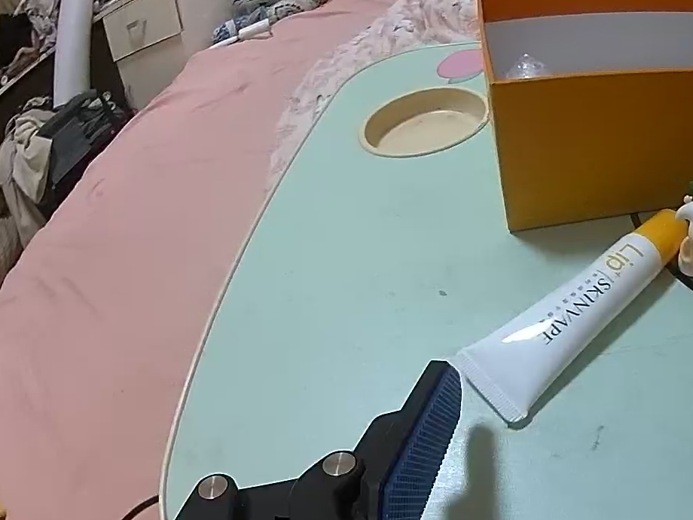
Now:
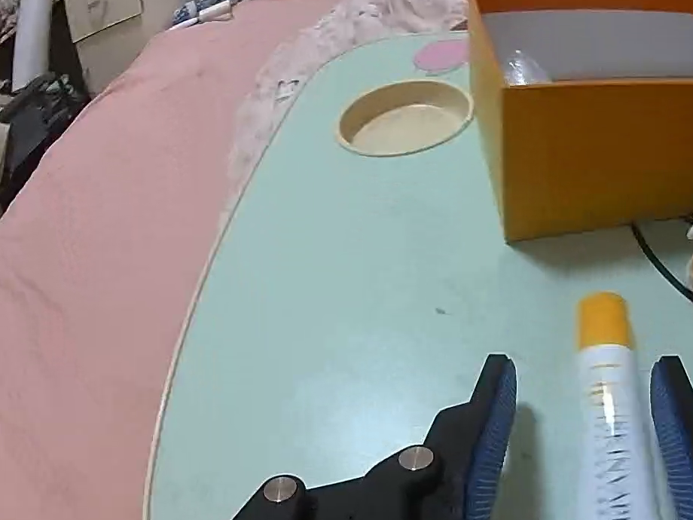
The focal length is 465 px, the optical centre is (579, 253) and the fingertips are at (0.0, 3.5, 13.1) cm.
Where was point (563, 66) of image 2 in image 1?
[568, 66]
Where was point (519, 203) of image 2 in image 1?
[518, 193]
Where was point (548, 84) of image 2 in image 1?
[542, 78]
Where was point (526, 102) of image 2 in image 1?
[521, 96]
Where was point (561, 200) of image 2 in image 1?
[562, 190]
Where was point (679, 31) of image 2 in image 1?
[689, 28]
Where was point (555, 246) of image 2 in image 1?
[556, 234]
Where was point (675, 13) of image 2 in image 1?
[686, 12]
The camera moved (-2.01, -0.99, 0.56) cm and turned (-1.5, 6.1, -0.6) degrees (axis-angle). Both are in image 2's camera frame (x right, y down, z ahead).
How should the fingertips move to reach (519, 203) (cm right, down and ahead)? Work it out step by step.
In image 1: (518, 193)
Lens distortion: small
Corrected for the turn = (518, 193) rotated by (1.5, -6.1, 0.6) degrees = (467, 178)
Shift in x = 467 - 519 = -52 px
Pixels from centre = 467 - 579 = -112 px
Depth = (focal length * move right - pixels from centre * move ahead) / shift = (465 * (-2.01) - (-112) * 0.56) / (-52) = (-934.65 - (-62.72)) / (-52) = -871.93 / (-52) = 16.8 cm
Right of the camera = (x - centre x) * depth / focal length = (519 - 579) * 16.8 / 465 = -2.2 cm
Down from the camera = (y - centre y) * depth / focal length = (203 - 253) * 16.8 / 465 = -1.8 cm
Offset = (right, down, depth) - fingertips = (-2.2, -1.8, 16.8) - (0.0, 3.5, 13.1) = (-2.2, -5.3, 3.7) cm
Between the fingers? no
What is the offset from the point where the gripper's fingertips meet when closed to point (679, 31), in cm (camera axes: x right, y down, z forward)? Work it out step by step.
In image 1: (689, 28)
Lens distortion: too large to triangulate
Estimated depth ~ 25.7 cm
Right of the camera ~ 6.1 cm
Down from the camera ~ -13.6 cm
Offset = (right, down, depth) - fingertips = (6.1, -13.6, 25.7) - (0.0, 3.5, 13.1) = (6.1, -17.1, 12.6) cm
Between the fingers? no
